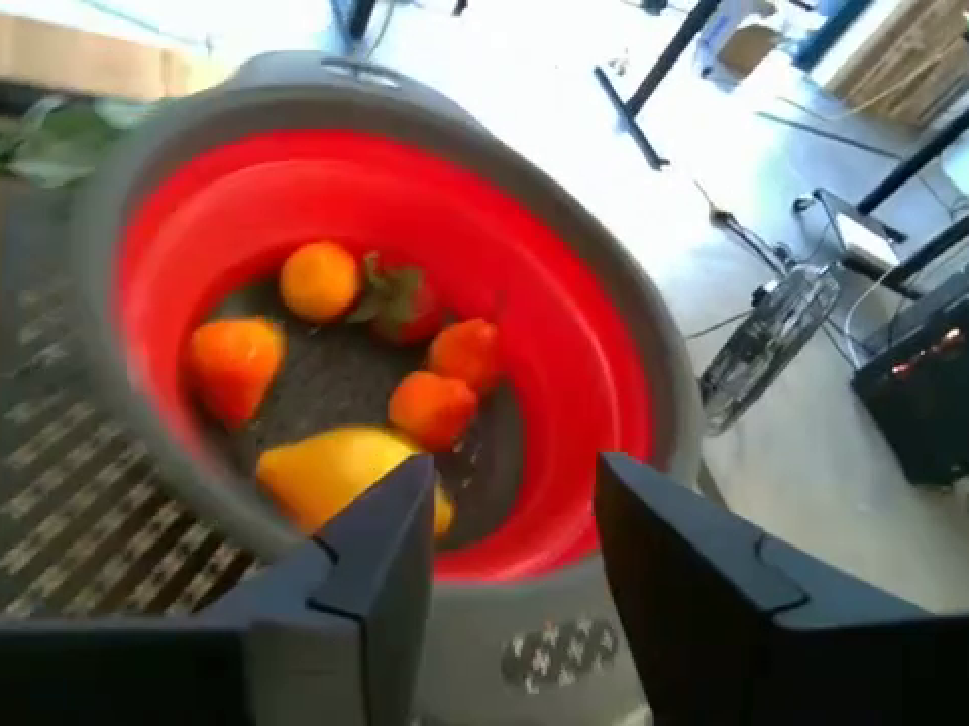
Looking at the small orange fruit at (321, 271), how wide is it? [meters] Leave out the unit.
0.03
How far is the small orange fruit at (321, 271) from me, looking through this camera? [meters] Leave out the unit.
0.26
